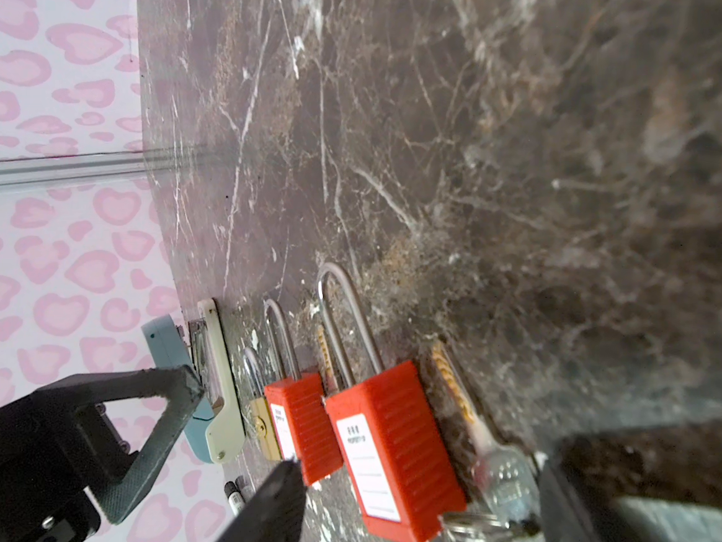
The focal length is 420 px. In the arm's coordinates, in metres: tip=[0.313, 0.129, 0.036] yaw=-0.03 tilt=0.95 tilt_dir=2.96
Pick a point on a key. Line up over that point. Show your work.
Key: pixel (497, 477)
Going straight down, the gripper lands at: (497, 429)
Gap right in the image: about 0.000 m
Gap up in the image: about -0.014 m
Image right, in the arm's axes = (cos(yaw), sin(yaw)) = (cos(-0.03), sin(-0.03)) = (1.000, -0.030)
Image up, in the arm's axes = (-sin(yaw), cos(yaw)) = (0.030, 1.000)
Move = gap right * image right + gap up * image up = 0.000 * (1.000, -0.030) + (-0.014) * (0.030, 1.000) = (0.000, -0.014) m
Goal = tip + move = (0.313, 0.129) + (0.000, -0.014) = (0.313, 0.115) m
Distance to move = sqrt(0.000^2 + (-0.014)^2) = 0.014 m
Already lined up (within 0.02 m)? 0.014 < 0.02, so yes
